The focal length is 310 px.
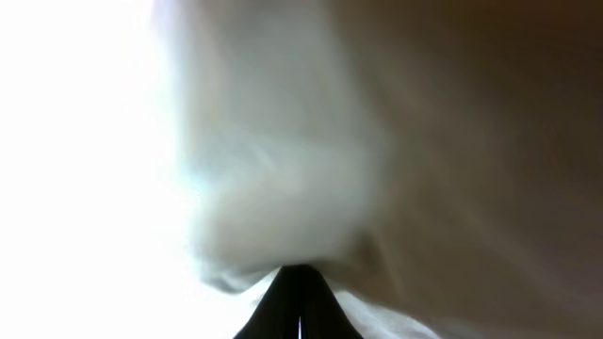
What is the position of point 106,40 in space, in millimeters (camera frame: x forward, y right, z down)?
(89, -57, -38)

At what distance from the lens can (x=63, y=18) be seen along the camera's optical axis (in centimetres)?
9.0

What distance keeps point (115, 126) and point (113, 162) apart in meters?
0.015

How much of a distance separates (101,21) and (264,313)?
0.091 m

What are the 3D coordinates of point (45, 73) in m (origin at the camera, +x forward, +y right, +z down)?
(0.101, -0.084, -0.031)

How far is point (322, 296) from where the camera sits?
0.228ft

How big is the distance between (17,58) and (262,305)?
11.5 cm

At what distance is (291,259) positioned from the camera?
11.7 centimetres

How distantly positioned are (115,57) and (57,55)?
23mm

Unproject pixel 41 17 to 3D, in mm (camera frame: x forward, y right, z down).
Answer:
(92, -78, -46)

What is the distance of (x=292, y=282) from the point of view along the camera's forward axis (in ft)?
0.261

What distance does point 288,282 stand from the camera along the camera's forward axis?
7.8cm

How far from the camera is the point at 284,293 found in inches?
2.83

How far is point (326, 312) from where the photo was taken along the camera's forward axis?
0.062 m

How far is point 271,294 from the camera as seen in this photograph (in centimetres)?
7.1

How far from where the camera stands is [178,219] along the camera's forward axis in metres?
0.115
